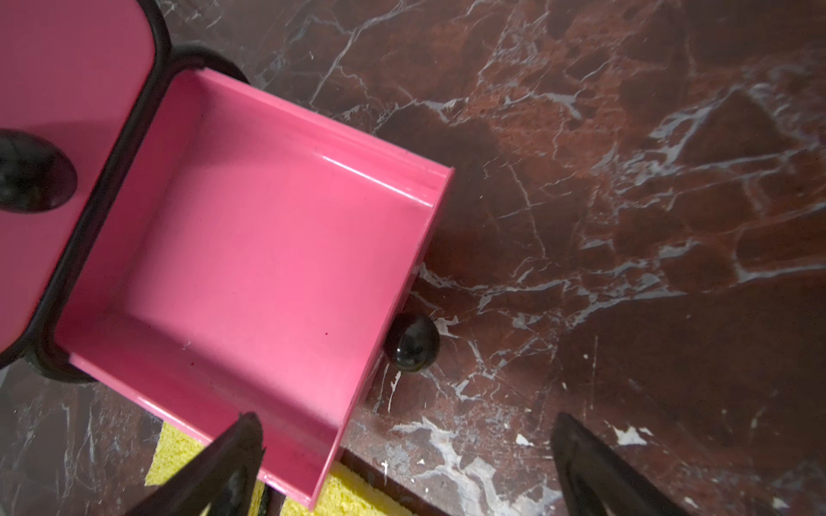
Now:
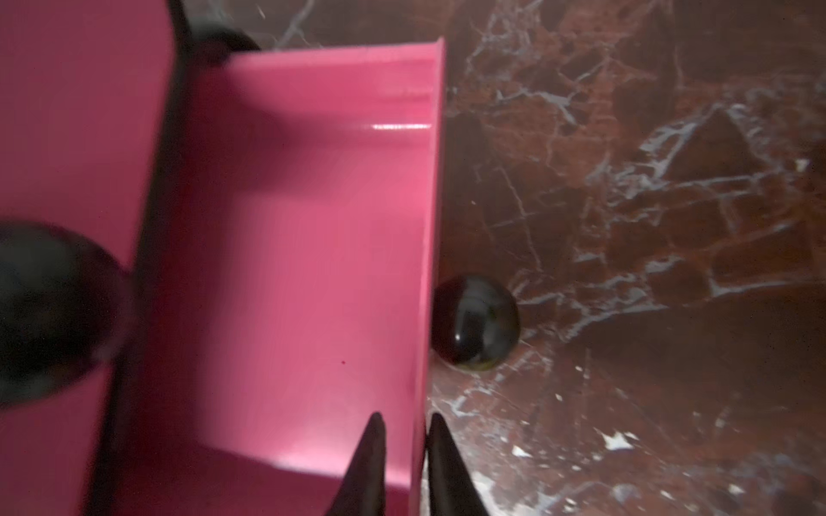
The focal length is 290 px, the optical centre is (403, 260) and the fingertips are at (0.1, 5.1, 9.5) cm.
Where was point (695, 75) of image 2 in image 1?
[709, 61]
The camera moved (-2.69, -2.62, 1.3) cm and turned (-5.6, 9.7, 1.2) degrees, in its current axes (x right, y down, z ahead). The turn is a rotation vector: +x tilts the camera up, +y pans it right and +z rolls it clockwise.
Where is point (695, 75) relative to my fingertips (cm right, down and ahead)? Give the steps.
Same point in image 1: (709, 61)
Lens distortion: small
Corrected for the turn = (709, 61) rotated by (5.6, -9.7, -1.2) degrees = (632, 45)
Parallax in x = 632 − 695 = -63 px
Pixels from centre = 632 − 403 = 229 px
Depth = (focal length × move right − pixels from centre × move ahead) / parallax = (290 × (-2.69) − 229 × 1.3) / (-63) = (-780.1 − 297.7) / (-63) = -1077.8 / (-63) = 17.1 cm
Right of the camera ≈ 17.3 cm
Down from the camera ≈ -10.2 cm
Offset = (right, down, depth) − fingertips = (17.3, -10.2, 17.1) − (0.1, 5.1, 9.5) = (17.2, -15.3, 7.6) cm
Would closing now pinch that exact spot? no
